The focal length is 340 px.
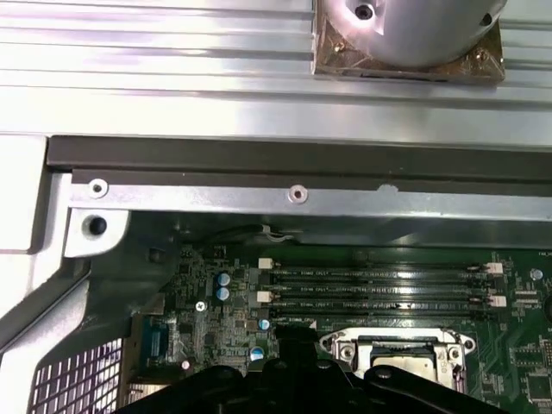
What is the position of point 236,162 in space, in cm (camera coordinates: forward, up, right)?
(8.7, 1.3, -1.0)

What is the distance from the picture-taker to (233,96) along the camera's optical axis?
0.270m

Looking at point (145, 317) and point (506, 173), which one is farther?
point (145, 317)

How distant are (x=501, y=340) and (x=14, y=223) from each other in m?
0.273

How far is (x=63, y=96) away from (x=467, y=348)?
0.347m

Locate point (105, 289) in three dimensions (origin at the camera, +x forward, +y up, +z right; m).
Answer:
(0.109, -0.025, -0.054)

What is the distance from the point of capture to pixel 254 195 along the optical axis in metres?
0.086

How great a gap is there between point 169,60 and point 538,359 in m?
0.347

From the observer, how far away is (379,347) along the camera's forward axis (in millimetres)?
219

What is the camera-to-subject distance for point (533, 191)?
8.9 cm

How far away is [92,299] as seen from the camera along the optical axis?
9.9cm

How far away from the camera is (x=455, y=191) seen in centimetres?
8.8

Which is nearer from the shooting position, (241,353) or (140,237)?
(140,237)

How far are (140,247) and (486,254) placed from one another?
8.93 inches

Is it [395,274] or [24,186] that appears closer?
[24,186]

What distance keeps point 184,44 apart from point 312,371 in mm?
269

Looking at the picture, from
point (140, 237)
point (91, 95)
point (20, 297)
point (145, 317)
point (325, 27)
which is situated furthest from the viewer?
point (325, 27)

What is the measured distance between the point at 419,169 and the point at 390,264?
15.8cm

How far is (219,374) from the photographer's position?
10.7 centimetres

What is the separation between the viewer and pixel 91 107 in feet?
0.862

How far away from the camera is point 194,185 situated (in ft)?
0.283

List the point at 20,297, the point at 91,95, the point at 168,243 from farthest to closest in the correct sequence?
the point at 91,95 > the point at 168,243 > the point at 20,297

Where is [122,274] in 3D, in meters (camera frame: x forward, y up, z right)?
(0.119, -0.022, -0.053)
